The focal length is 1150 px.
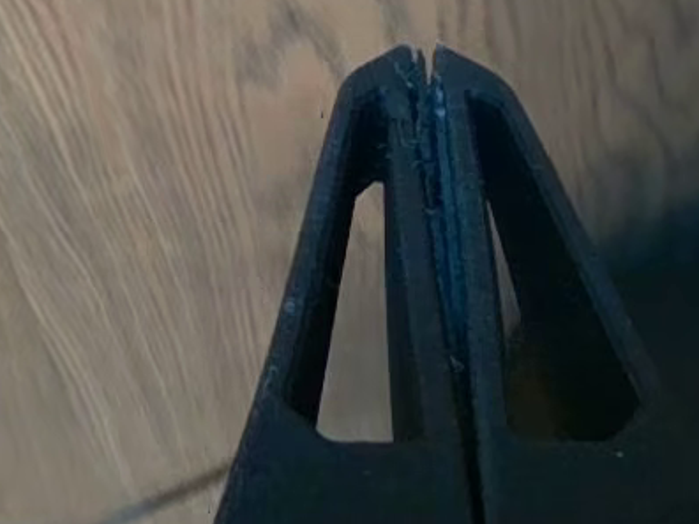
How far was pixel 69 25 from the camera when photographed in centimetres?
46.5

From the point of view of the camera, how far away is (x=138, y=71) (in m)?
0.491

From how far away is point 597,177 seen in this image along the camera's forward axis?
1.904ft

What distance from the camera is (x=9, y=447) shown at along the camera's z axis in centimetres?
72.5

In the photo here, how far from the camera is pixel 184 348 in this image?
2.165 feet

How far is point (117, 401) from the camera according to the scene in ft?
2.285

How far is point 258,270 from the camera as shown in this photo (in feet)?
2.001

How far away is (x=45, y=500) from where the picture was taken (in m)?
0.785

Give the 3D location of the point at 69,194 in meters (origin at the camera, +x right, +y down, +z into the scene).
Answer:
(-0.136, -0.033, 0.547)

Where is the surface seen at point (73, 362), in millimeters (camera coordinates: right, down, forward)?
(-160, 57, 659)

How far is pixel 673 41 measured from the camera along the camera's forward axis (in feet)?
1.681

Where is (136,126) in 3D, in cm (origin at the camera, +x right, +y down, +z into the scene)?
(-9.8, -6.2, 51.6)

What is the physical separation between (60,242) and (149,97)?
0.365ft

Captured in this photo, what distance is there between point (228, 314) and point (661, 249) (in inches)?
9.52
